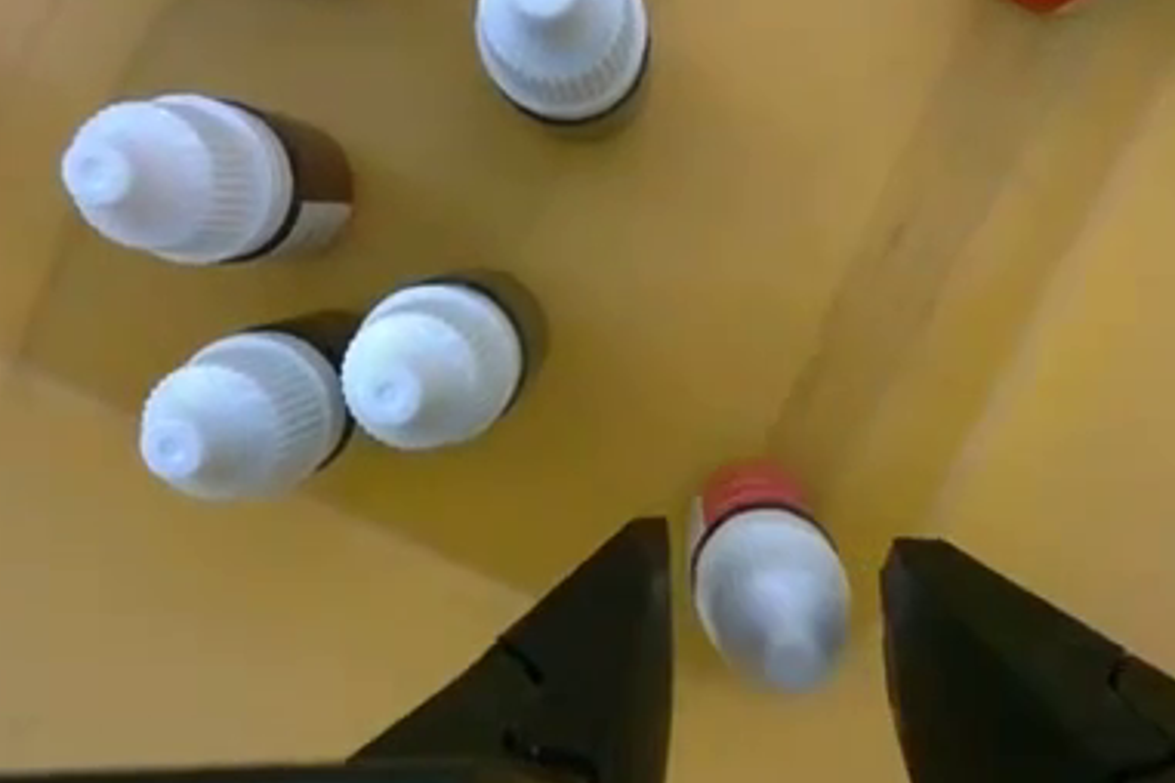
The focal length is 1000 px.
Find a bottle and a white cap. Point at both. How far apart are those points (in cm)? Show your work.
Bottle: at (208, 180), depth ≈ 9.9 cm
White cap: at (562, 20), depth ≈ 9.3 cm
Difference across the image ≈ 3.9 cm
Depth difference = 9.9 - 9.3 = 0.6 cm
Distance = sqrt(difference across the image^2 + depth difference^2) = sqrt(3.9^2 + 0.6^2) = 3.9 cm
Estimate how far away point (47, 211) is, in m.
0.137
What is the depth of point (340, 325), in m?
0.135
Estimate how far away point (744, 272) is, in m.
0.143
